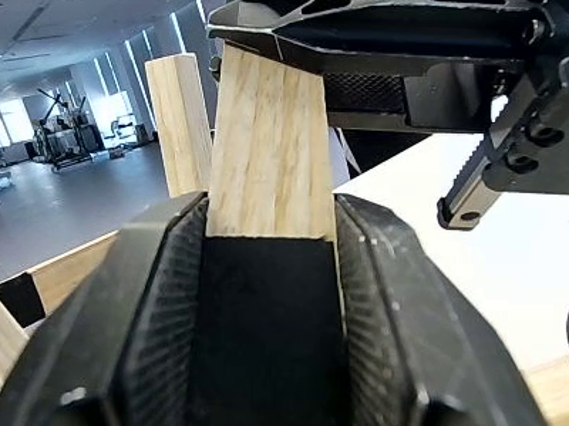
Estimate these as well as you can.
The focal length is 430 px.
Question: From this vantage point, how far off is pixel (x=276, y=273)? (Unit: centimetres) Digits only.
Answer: 8.9

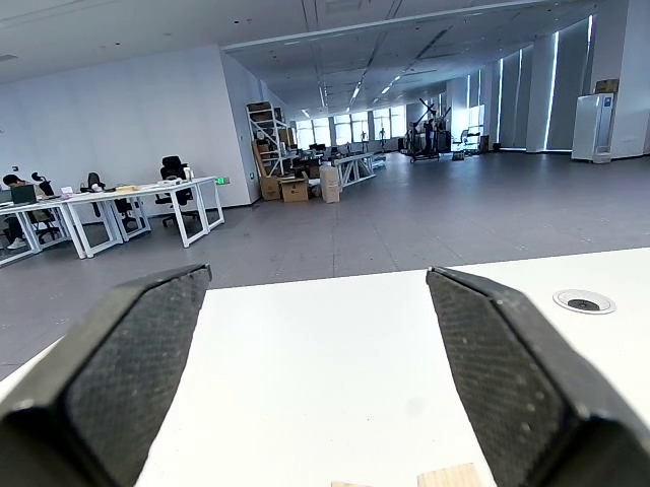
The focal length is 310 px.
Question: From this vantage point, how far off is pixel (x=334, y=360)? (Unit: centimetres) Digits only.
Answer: 32.0

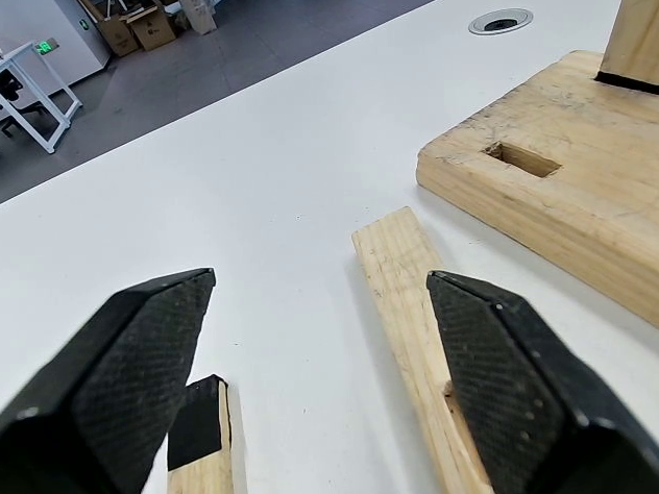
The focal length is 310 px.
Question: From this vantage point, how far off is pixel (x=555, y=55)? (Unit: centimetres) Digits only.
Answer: 26.8

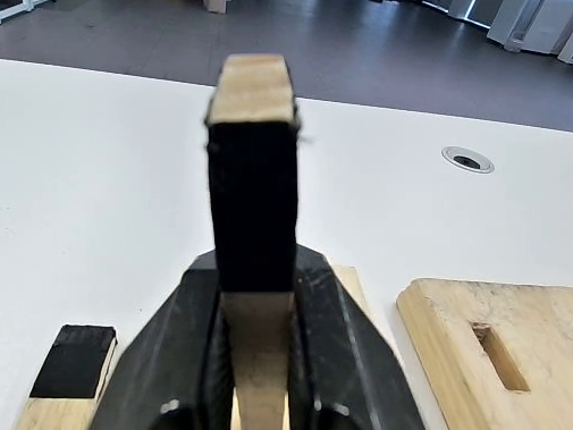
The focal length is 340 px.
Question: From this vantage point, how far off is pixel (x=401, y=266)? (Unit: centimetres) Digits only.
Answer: 25.3

